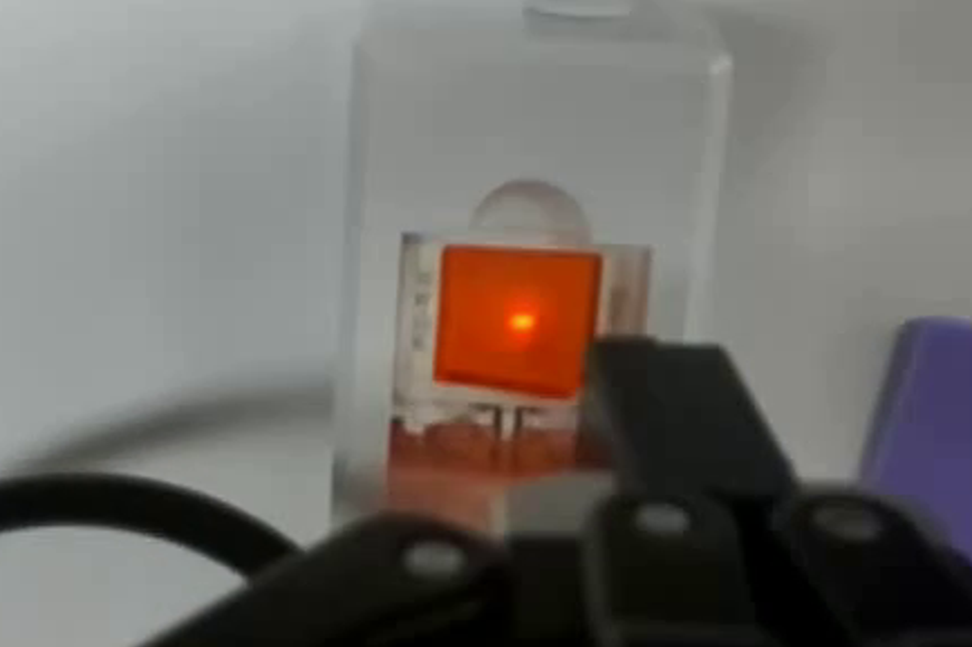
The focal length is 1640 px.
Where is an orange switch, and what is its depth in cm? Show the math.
Position in the image: (513, 292)
Edges: (438, 316), (594, 327)
Span in the image = √((594 − 438)² + (327 − 316)²) = 156 px
Actual span ≈ 2.1 cm
Distance from the camera = focal length × actual span ÷ span in the image = 1640 × 2.1 ÷ 156 = 22.1 cm
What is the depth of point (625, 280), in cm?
21.8
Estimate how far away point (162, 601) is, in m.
0.277
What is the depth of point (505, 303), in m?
0.220
